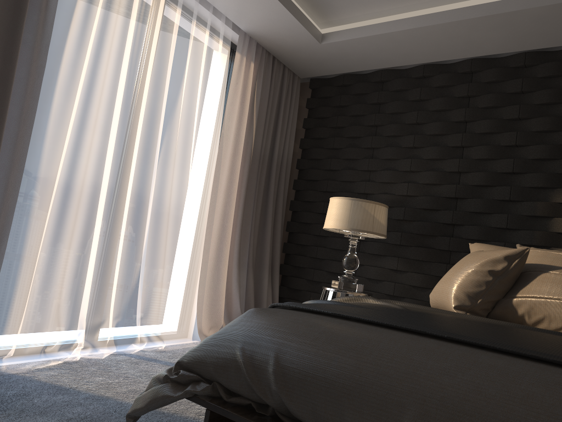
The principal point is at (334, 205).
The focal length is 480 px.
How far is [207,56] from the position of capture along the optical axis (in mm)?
3631

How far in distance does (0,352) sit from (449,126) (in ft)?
10.5

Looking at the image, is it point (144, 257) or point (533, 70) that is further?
point (533, 70)

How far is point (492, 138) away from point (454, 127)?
31cm

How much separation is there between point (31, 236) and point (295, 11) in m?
2.29

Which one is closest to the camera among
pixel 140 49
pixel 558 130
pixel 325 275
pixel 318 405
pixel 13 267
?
pixel 318 405

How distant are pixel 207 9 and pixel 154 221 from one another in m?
1.58

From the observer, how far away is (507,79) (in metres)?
3.56

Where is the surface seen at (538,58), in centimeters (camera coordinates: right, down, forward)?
(147, -106, 346)

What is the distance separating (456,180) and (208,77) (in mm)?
2026

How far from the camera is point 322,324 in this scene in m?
1.67

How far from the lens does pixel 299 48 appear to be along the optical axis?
4.05 meters

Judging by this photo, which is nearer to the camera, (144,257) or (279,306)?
(279,306)

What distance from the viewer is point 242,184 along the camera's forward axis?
12.9 feet

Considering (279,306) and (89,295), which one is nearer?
(279,306)

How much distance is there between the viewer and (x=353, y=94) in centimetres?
435

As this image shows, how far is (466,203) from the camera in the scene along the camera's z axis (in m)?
3.58

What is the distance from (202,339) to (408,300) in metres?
1.60

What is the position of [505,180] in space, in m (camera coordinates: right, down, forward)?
(1.23, -0.18, 3.45)

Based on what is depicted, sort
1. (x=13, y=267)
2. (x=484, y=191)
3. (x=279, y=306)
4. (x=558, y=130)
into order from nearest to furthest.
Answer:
(x=279, y=306) < (x=13, y=267) < (x=558, y=130) < (x=484, y=191)

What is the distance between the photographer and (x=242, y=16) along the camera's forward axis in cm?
365

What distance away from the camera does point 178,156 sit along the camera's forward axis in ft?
11.3

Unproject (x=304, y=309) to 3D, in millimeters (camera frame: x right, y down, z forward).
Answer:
(-113, 396, 1861)
